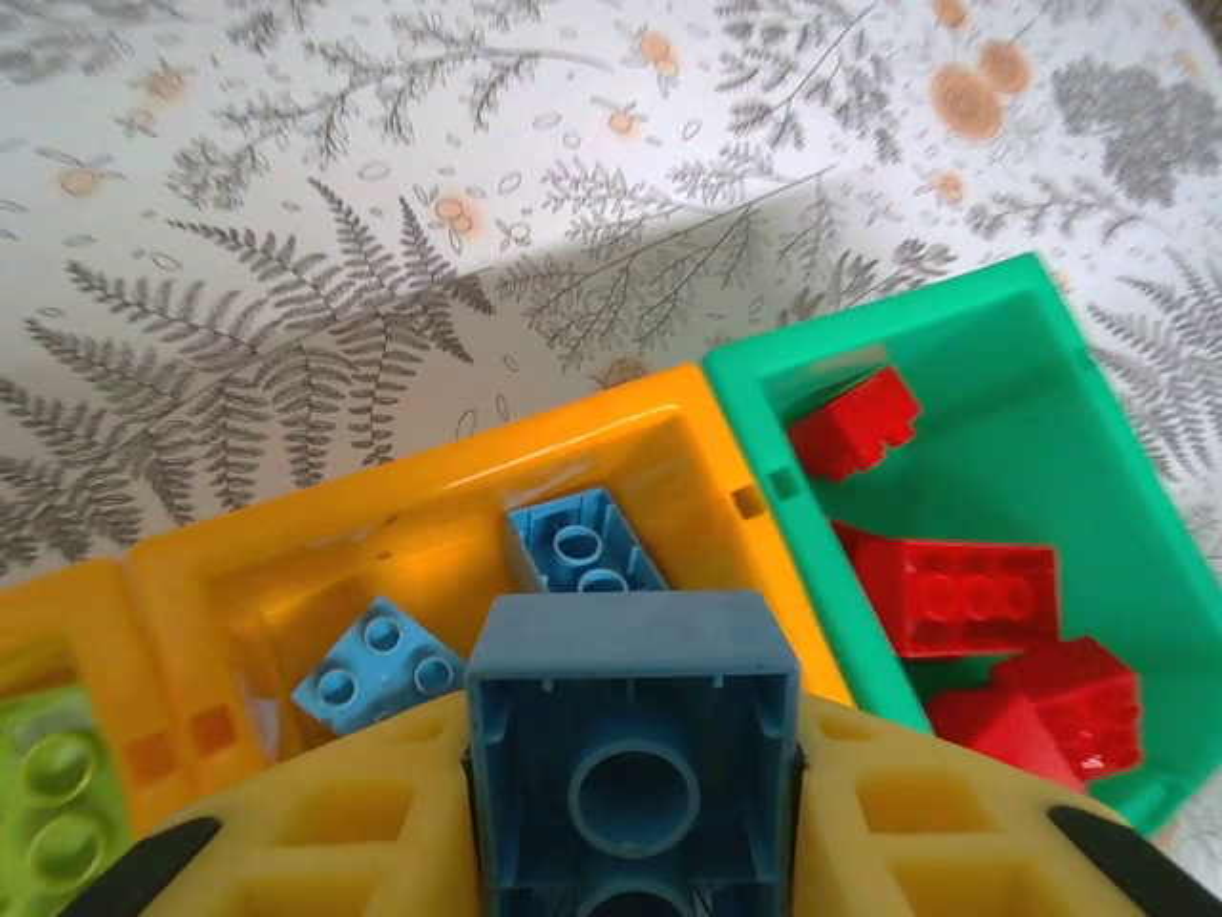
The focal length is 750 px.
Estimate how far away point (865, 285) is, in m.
0.297
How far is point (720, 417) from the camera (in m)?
0.169
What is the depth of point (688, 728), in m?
0.078
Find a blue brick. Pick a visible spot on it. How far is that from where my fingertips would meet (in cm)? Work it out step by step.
Where the fingertips would meet: pixel (631, 731), depth: about 9.4 cm
Blue brick: pixel (631, 726), depth: about 7.5 cm
Forward = object depth - fingertip depth = 7.5 - 9.4 = -1.9 cm
Right of the fingertips: about 0.0 cm
Down from the fingertips: about -0.8 cm
Total distance = sqrt(forward^2 + right^2 + down^2) = sqrt((-1.9)^2 + 0.0^2 + (-0.8)^2) = 2.1 cm
